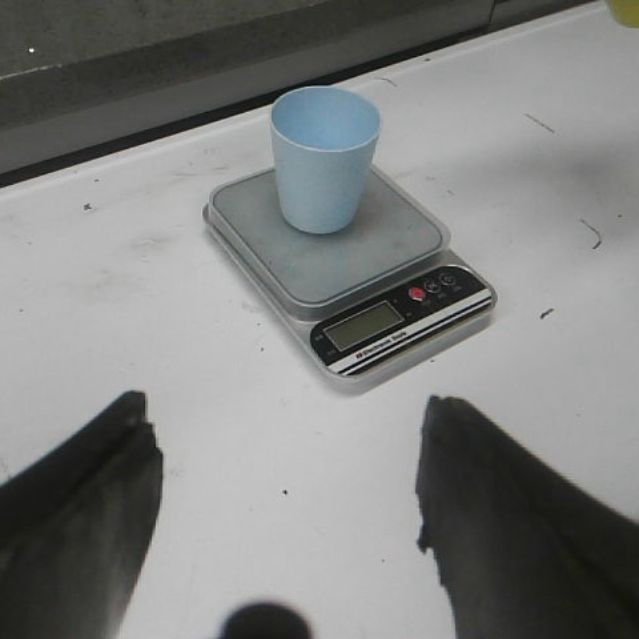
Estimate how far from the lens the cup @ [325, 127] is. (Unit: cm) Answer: 46.5
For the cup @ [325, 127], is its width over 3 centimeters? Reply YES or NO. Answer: YES
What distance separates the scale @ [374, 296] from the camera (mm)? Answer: 458
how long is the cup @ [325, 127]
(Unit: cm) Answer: 10.1
